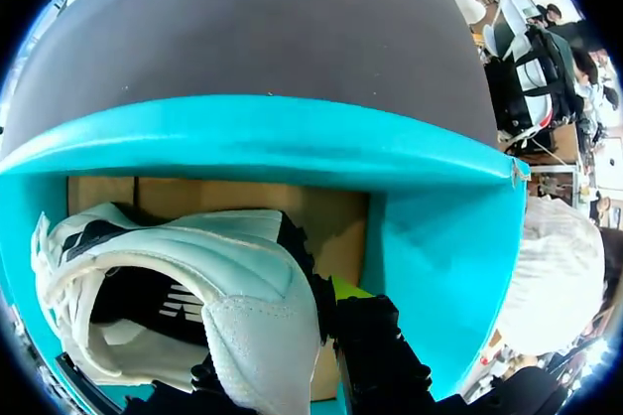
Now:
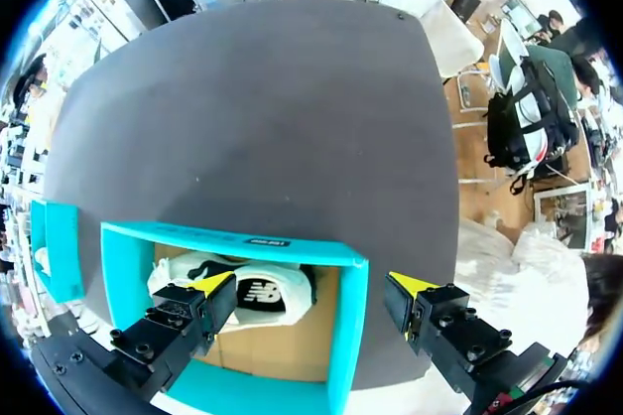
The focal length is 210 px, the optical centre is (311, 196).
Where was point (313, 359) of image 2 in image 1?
[319, 374]
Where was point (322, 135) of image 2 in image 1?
[328, 17]
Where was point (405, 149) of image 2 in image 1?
[438, 58]
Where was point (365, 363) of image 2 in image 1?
hidden
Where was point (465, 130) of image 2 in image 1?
hidden
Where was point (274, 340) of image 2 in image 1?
hidden
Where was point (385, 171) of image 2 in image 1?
[420, 75]
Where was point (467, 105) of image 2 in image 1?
hidden
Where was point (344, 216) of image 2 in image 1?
hidden
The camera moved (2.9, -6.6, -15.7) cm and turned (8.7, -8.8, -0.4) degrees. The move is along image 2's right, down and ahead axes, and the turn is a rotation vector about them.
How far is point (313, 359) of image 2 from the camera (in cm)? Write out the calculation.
Match in image 1: (319, 374)
Lens distortion: too large to triangulate
Depth ≈ 30.2 cm
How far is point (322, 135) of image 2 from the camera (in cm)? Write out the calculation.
Match in image 1: (328, 17)
Lens distortion: too large to triangulate
Depth ≈ 34.9 cm
